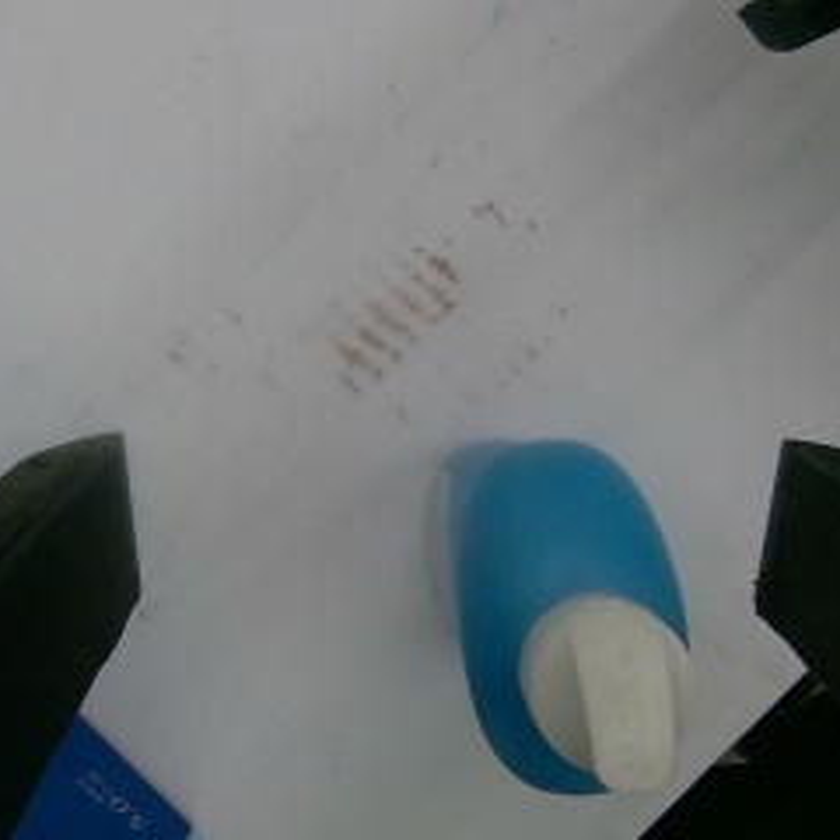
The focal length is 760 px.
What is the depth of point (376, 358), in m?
0.340
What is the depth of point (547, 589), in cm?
16.4
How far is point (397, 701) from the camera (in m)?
0.337
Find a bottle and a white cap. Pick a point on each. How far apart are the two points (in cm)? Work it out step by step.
Bottle: at (561, 589), depth ≈ 16.3 cm
White cap: at (607, 659), depth ≈ 14.3 cm
Gap across the image ≈ 1.0 cm
Depth gap = 16.3 - 14.3 = 2.0 cm
Total distance = √(gap across the image² + depth gap²) = √(1.0² + 2.0²) = 2.2 cm
